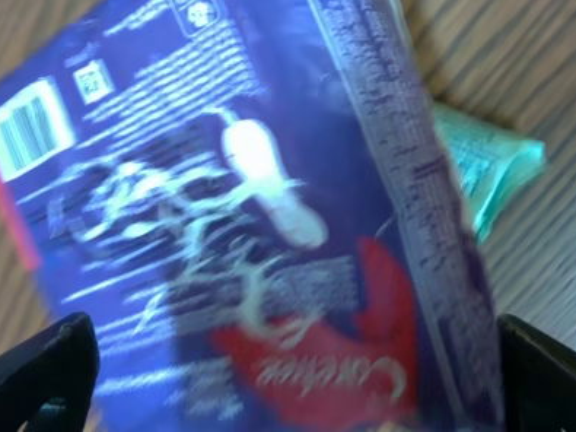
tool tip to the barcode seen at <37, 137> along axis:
6.7 centimetres
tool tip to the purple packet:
5.0 centimetres
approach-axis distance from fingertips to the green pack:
7.8 centimetres
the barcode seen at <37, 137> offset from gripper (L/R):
left by 8.0 centimetres
